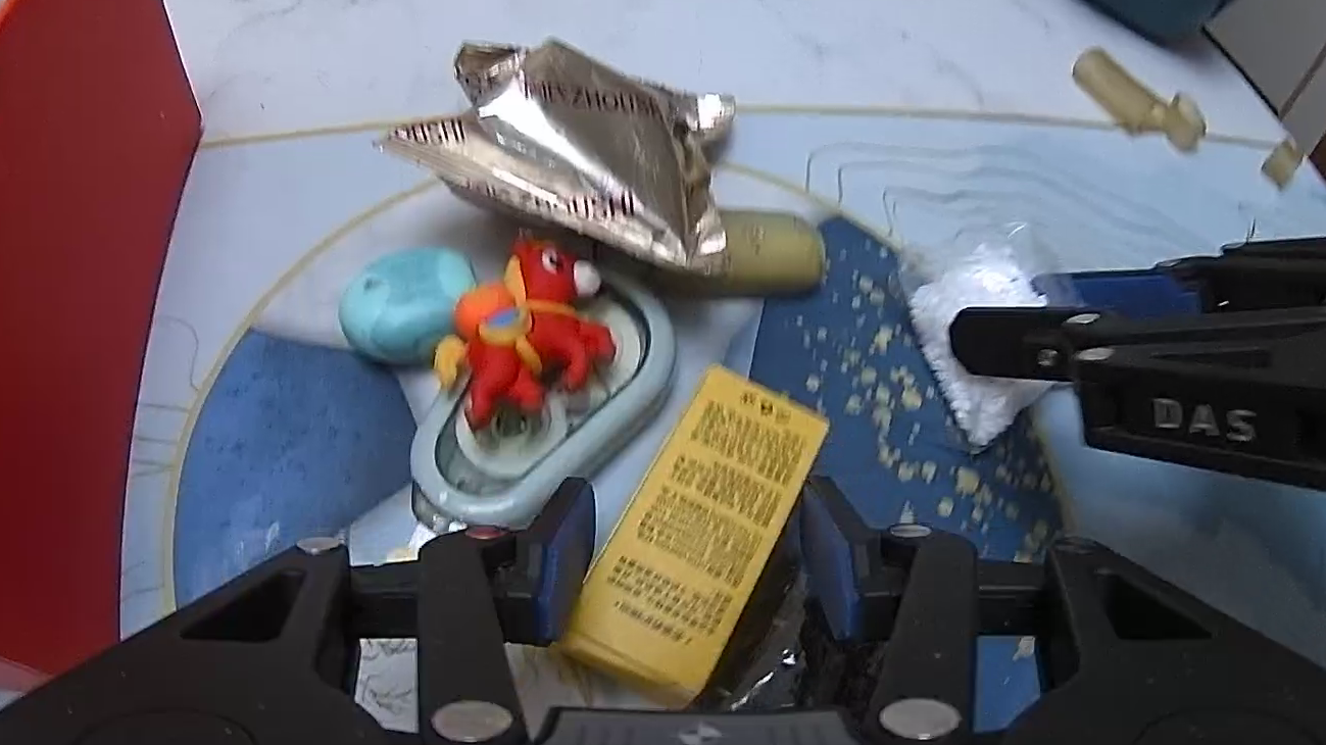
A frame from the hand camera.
1. How should the yellow carton near (668, 589) be displaced, using the camera's left/right, up/down and forward/back directions, so that it sits where the gold foil wrapper near (572, 142) is? In centimeters, please.
left: 2.7; up: 9.8; forward: 5.7
2. Can you confirm whether the yellow carton near (668, 589) is narrower than 4 cm?
Yes
